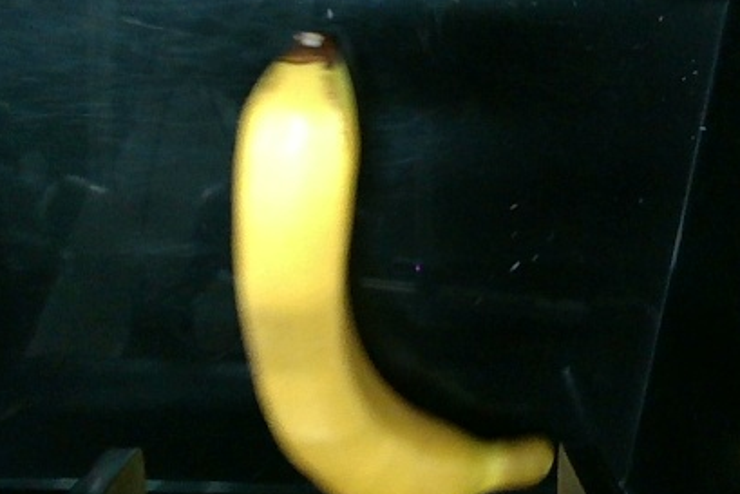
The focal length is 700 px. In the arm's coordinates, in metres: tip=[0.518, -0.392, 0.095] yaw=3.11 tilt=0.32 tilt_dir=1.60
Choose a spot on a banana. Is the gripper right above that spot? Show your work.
Banana: at (313, 315)
Where the gripper would land: (364, 262)
Gap right in the picture ~ -0.015 m
Gap up in the picture ~ 0.000 m
Picture right, in the arm's axes = (cos(yaw), sin(yaw)) = (cos(3.11), sin(3.11)) = (-1.000, 0.032)
Picture up, in the arm's axes = (-sin(yaw), cos(yaw)) = (-0.032, -1.000)
Move = gap right * picture right + gap up * picture up = -0.015 * (-1.000, 0.032) + 0.000 * (-0.032, -1.000) = (0.015, 0.000) m
New position = tip + move = (0.518, -0.392) + (0.015, 0.000) = (0.533, -0.392) m
Distance to move = sqrt(0.015**2 + 0.000**2) = 0.015 m
Lined up (within 0.02 m)? 0.015 < 0.02, so yes
